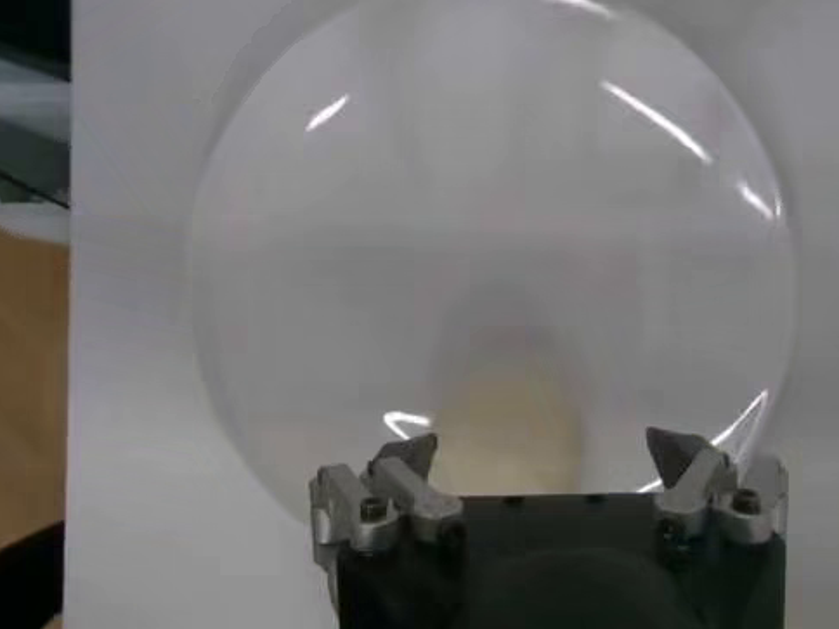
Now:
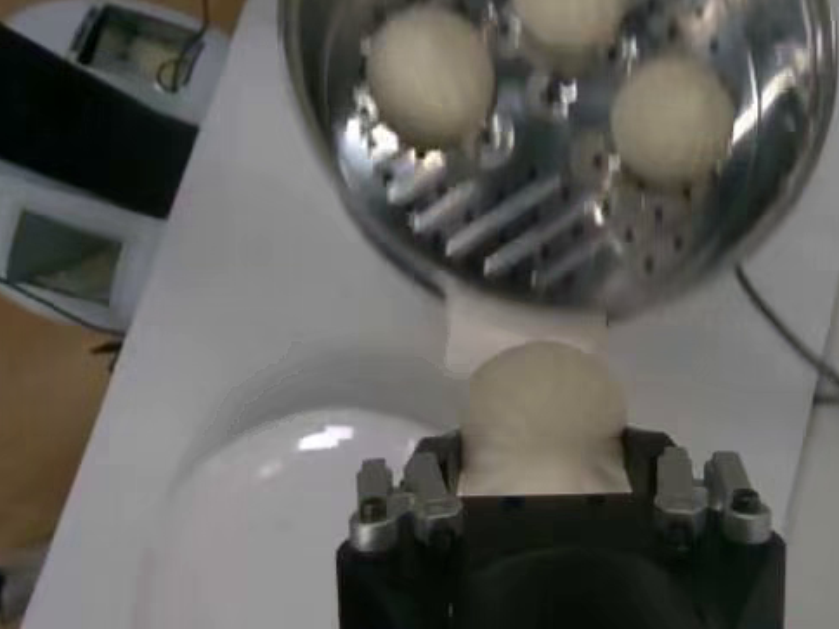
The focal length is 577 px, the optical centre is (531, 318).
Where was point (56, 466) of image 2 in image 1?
hidden
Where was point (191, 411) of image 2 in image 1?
[204, 68]
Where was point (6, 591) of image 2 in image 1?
hidden
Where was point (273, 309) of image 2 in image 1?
out of view
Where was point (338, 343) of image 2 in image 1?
out of view
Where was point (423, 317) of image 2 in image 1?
out of view
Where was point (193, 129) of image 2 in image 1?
out of view
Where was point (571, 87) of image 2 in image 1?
out of view
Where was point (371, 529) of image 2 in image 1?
on the gripper
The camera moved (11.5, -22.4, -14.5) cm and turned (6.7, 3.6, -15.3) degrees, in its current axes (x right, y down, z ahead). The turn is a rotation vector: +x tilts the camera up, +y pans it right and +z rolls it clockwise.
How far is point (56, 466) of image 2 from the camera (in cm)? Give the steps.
In image 1: hidden, so can't triangulate
Depth ≈ 117.2 cm
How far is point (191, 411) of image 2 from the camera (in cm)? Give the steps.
In image 1: (204, 68)
Lens distortion: small
With the camera's turn undone = (204, 68) rotated by (-6.7, -3.6, 15.3) degrees = (242, 58)
Parallax in y = 58 - 411 = -353 px
Pixels from centre = 58 - 318 = -260 px
Depth = (focal length · move down - pixels from centre · move ahead) / parallax = (577 · (-22.4) - (-260) · (-14.5)) / (-353) = (-12924.8 - 3770) / (-353) = -16694.8 / (-353) = 47.3 cm
